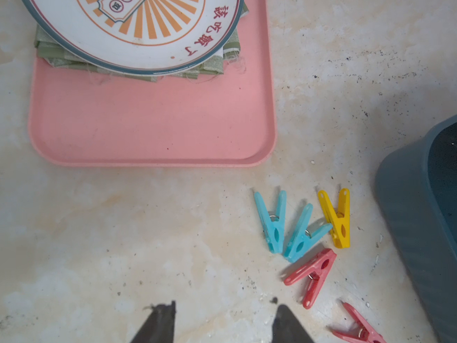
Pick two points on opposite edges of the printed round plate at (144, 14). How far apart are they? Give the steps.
Actual size: about 17.4 cm
Opposite edges: (32, 15), (240, 15)
Size in the image = 240 - 32 = 208 px
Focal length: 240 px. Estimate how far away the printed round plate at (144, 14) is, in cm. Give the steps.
Distance = focal length * actual size / size in the image = 240 * 17.4 / 208 = 20.1 cm
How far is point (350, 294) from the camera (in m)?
0.228
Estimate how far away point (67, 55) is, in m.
0.203
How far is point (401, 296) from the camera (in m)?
0.236
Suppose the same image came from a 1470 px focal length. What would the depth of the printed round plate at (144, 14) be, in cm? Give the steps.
Distance = focal length * actual size / size in the image = 1470 * 17.4 / 208 = 123.0 cm
